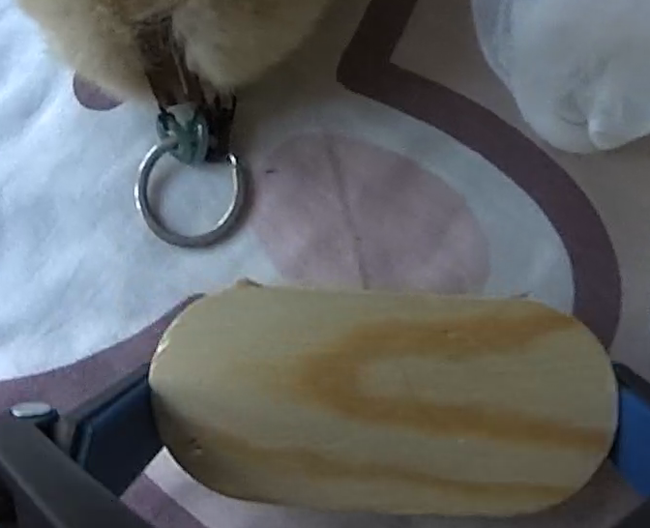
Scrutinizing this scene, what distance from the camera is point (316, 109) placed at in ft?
0.605

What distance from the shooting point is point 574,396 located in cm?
11.2

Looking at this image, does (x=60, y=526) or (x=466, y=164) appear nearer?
(x=60, y=526)

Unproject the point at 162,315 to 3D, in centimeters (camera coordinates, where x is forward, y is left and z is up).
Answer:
(18.1, 4.2, -1.4)

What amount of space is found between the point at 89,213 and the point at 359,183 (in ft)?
0.244

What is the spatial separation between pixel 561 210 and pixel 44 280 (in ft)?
0.453

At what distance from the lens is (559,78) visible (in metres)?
0.134

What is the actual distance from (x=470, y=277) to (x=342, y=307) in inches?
2.29

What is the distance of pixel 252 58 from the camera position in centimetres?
15.7

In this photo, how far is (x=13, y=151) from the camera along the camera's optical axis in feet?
0.651

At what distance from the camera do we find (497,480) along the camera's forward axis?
4.49 inches

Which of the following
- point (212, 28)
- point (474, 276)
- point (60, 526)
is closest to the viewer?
point (60, 526)

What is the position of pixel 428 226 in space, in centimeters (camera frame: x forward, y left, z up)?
(17.5, -2.5, 0.9)

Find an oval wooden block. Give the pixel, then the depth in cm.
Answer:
(384, 401), 11.5 cm

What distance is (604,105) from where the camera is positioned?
0.131 metres

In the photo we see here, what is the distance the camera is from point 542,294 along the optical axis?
6.59 inches

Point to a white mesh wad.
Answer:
(606,29)

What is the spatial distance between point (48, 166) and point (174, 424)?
0.107m

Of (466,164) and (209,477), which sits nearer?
(209,477)

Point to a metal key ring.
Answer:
(192, 193)
